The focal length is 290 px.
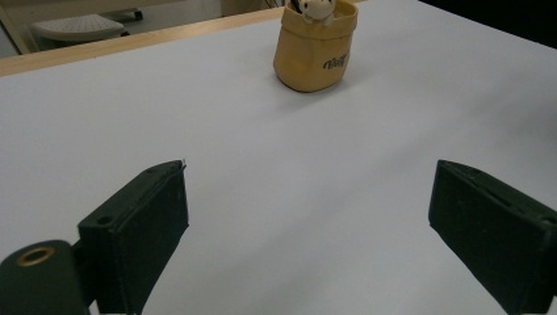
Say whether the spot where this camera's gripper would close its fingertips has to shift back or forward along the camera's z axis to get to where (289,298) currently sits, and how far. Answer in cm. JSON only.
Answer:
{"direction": "forward", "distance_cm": 4.9}

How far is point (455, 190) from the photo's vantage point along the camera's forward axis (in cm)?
8.3

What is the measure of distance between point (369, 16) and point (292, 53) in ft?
0.971

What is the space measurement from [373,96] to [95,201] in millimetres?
282

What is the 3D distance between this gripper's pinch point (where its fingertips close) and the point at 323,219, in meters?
0.097

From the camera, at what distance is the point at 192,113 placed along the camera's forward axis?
0.277 meters

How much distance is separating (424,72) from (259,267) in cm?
32.8

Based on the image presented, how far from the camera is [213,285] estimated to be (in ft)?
0.540

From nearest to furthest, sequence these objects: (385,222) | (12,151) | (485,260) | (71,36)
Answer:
(485,260) → (385,222) → (12,151) → (71,36)

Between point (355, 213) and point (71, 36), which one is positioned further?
point (71, 36)

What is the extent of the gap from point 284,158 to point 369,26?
343 millimetres

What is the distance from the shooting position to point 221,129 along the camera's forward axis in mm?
263

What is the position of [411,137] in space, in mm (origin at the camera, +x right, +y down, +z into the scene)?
(127, -19, 272)

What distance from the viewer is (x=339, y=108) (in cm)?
29.8

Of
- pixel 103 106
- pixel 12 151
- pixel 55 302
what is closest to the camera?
pixel 55 302

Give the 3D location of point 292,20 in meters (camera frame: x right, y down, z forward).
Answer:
(0.013, -0.132, 0.273)

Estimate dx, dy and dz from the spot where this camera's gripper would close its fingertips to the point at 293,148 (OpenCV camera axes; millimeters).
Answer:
(3, -15, 136)

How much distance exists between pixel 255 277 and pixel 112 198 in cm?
12.0

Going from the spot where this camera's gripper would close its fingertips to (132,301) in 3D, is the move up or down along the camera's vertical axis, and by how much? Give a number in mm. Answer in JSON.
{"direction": "down", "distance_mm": 25}

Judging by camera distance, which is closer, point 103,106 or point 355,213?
point 355,213

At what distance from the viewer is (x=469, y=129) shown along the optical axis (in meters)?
0.286

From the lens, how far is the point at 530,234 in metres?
0.061

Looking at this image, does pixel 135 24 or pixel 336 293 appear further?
pixel 135 24

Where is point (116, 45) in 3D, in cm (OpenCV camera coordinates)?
(-23.5, -16.2, 40.8)

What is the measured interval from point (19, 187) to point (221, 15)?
2.119 metres

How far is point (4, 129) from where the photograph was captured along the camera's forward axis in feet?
0.801

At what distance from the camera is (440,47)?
0.424 m
